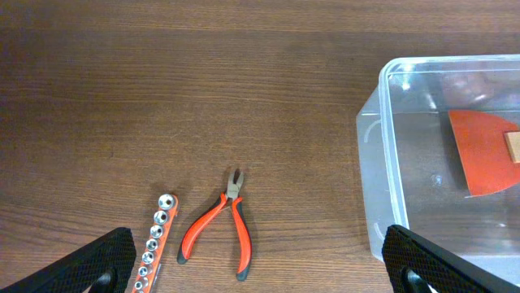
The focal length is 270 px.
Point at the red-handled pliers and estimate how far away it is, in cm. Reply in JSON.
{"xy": [231, 195], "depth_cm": 28.2}
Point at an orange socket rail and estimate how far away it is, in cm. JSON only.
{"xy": [165, 215], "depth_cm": 27.1}
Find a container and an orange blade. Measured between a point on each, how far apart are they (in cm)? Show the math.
Container: at (416, 194), depth ≈ 29.0 cm
Orange blade: at (491, 172), depth ≈ 28.2 cm
Gap across the image ≈ 8.2 cm
Depth gap = 29.0 − 28.2 = 0.8 cm
Distance = √(gap across the image² + depth gap²) = √(8.2² + 0.8²) = 8.2 cm
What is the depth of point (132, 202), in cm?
29.3
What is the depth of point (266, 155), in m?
0.30
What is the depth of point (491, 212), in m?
0.28
